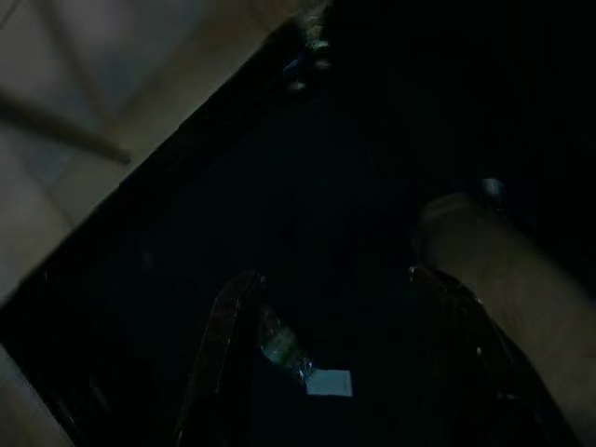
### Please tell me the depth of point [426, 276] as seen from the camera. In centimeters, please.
It's roughly 10.2cm from the lens.

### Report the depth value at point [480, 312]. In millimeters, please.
About 83mm from the camera.

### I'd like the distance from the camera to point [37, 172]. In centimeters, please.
79.5cm, roughly.

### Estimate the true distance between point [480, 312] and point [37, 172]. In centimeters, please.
roughly 94.2cm

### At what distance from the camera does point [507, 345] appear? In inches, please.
I'd estimate 3.0in.

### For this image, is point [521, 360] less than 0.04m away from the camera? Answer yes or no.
no

